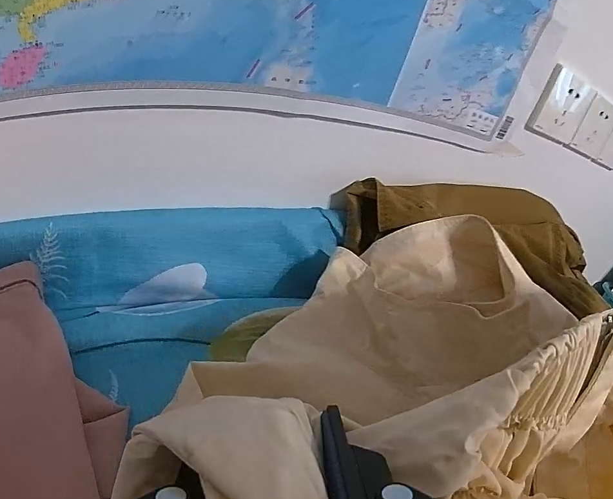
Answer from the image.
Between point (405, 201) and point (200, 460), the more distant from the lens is point (405, 201).
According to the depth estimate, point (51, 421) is 16.4 cm from the camera.
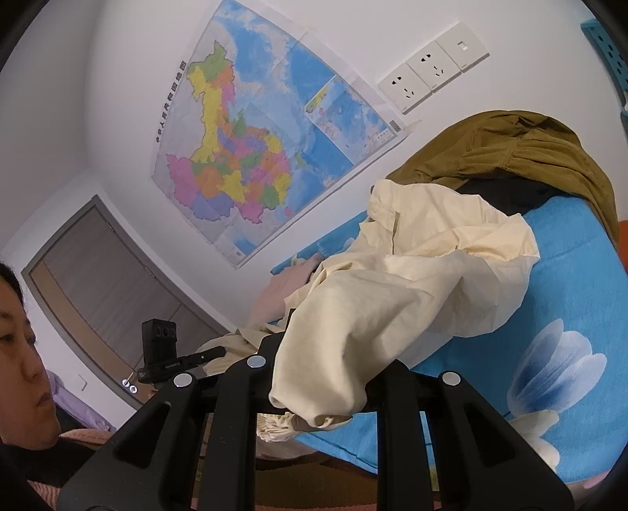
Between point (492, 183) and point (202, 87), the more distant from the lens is point (202, 87).
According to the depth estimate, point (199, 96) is 53.4 cm from the camera.
